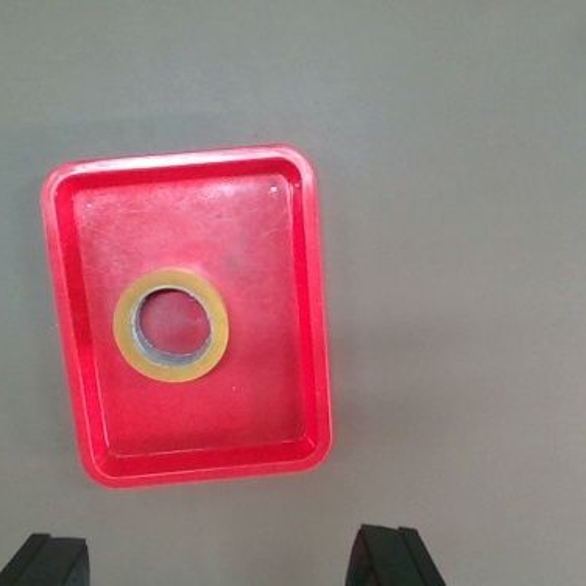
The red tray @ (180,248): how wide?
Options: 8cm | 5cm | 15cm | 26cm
26cm
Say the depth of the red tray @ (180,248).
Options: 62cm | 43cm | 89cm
62cm
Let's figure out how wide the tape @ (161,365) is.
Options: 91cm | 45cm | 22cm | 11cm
11cm
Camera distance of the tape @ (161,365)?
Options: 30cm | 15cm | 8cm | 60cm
60cm
